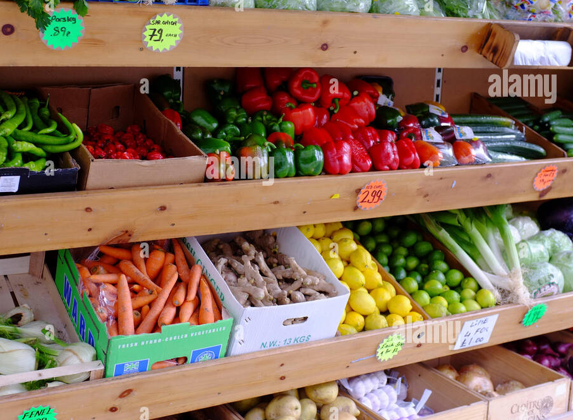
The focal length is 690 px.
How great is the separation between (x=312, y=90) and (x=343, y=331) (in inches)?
40.1

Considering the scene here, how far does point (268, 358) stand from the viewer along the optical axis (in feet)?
8.09

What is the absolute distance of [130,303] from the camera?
2400mm

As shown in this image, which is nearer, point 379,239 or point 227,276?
point 227,276

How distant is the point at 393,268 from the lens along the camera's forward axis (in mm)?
3167

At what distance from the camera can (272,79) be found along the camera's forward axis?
2980mm

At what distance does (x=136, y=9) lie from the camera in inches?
76.7

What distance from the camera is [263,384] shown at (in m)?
2.50

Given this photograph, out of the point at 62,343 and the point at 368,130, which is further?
the point at 368,130

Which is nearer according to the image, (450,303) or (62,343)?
(62,343)

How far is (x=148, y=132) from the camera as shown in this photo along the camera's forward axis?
2649 mm

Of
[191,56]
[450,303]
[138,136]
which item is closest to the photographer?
[191,56]

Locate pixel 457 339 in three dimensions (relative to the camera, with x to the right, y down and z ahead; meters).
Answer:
(0.70, 0.54, 2.95)

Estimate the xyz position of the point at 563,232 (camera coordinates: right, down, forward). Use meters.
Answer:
(1.40, 0.11, 3.64)

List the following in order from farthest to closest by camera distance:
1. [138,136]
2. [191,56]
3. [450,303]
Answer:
[450,303] → [138,136] → [191,56]

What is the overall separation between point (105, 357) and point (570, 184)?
7.11ft

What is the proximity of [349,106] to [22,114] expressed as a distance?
1415mm

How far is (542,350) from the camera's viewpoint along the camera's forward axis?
3.52 m

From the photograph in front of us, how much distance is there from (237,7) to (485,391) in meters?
2.01

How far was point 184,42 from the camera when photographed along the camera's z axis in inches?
81.0

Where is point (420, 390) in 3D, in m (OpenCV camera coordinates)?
(0.60, 0.80, 3.17)

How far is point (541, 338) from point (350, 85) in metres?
1.66

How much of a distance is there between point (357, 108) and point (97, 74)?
110 cm
